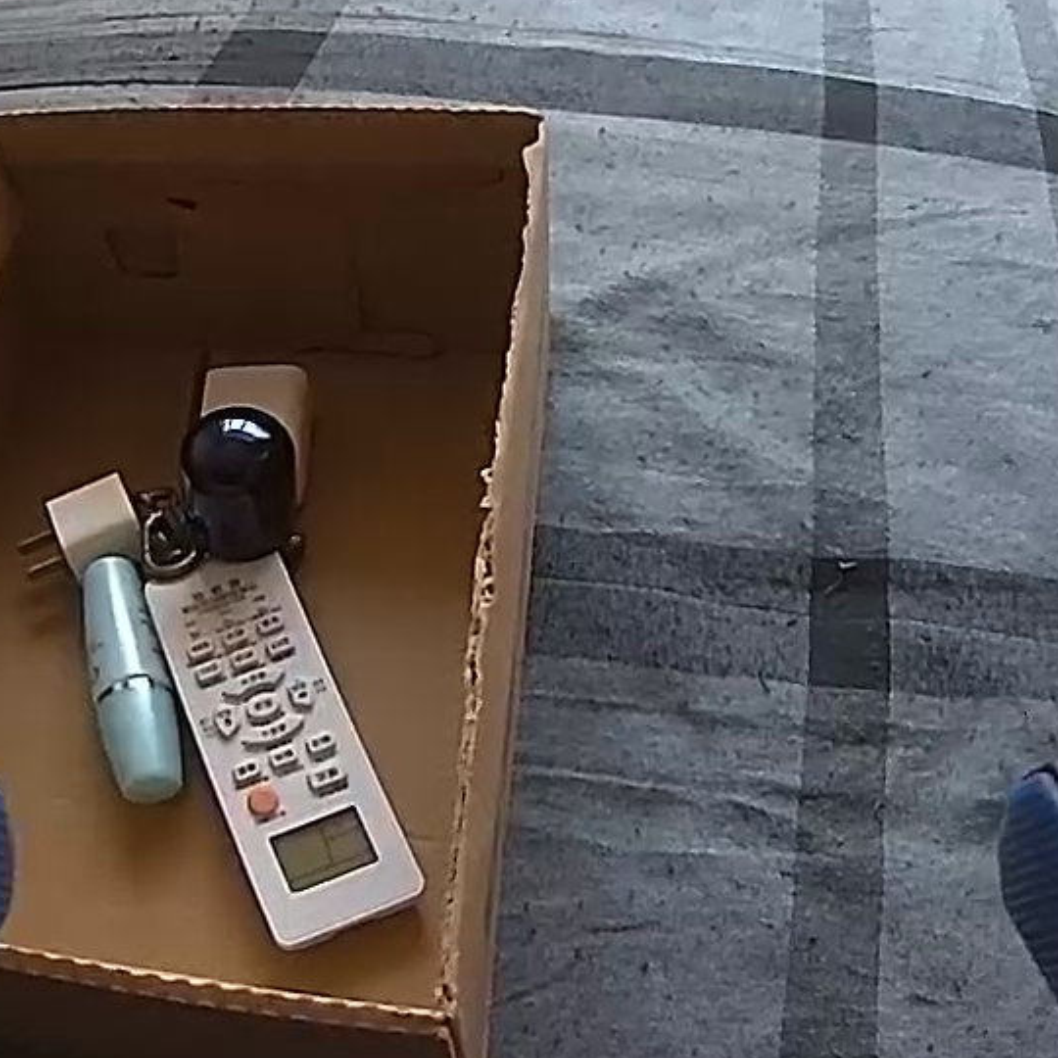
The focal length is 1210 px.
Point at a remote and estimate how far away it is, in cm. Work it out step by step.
Location: (302, 800)
Endpoints: (209, 774), (347, 713)
Size in the image = sqrt((347 - 209)**2 + (774 - 713)**2) = 151 px
Actual size ~ 4.7 cm
Distance from the camera = focal length * actual size / size in the image = 1210 * 4.7 / 151 = 37.7 cm
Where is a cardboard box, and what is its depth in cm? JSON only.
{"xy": [96, 253], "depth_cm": 46.2}
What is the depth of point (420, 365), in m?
0.480
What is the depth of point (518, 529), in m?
0.338
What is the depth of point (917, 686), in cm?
38.2
